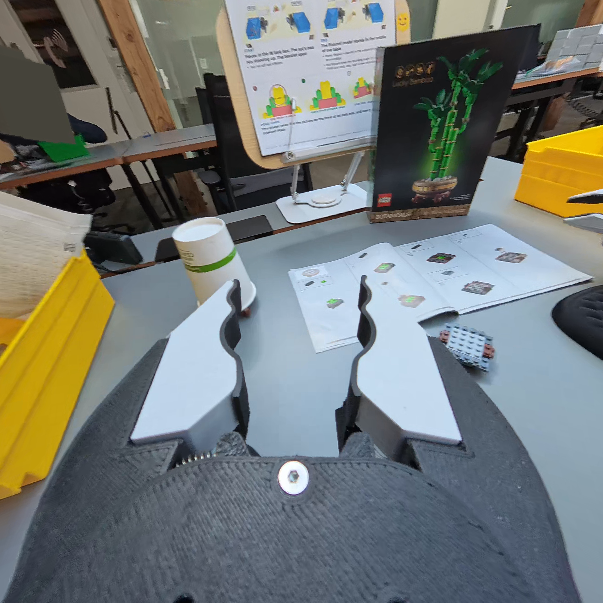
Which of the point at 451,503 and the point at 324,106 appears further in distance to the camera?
the point at 324,106

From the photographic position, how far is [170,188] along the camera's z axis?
5.990 feet

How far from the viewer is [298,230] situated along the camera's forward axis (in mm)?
547

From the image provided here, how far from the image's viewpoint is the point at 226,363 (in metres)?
0.081

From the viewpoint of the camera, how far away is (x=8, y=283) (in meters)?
0.328

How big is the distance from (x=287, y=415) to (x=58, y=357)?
26.1 centimetres

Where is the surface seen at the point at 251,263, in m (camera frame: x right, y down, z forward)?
(-0.093, -0.071, 0.472)

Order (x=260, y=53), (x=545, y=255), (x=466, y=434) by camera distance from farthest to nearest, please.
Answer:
1. (x=260, y=53)
2. (x=545, y=255)
3. (x=466, y=434)

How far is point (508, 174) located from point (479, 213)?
0.242 m

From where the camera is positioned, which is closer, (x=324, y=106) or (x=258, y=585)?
(x=258, y=585)

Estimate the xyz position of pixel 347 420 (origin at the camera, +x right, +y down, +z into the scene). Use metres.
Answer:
(0.044, 0.114, 0.242)

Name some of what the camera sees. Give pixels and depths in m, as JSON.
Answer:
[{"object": "white padded bag", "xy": [32, 258], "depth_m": 0.322}, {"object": "lego build", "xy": [467, 346], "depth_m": 0.270}, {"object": "grey worktop", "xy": [293, 385], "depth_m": 0.280}, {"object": "printed instruction sheet", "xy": [310, 81], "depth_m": 0.445}, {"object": "white stand", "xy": [319, 199], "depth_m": 0.623}, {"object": "black set box", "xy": [440, 130], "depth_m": 0.411}]

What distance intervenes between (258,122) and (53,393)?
485 millimetres

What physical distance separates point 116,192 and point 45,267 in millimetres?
4410

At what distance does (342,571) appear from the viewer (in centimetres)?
3.9

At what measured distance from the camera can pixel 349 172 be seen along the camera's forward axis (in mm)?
614

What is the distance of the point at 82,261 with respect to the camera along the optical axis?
0.360 metres

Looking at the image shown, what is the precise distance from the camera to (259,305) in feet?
1.257
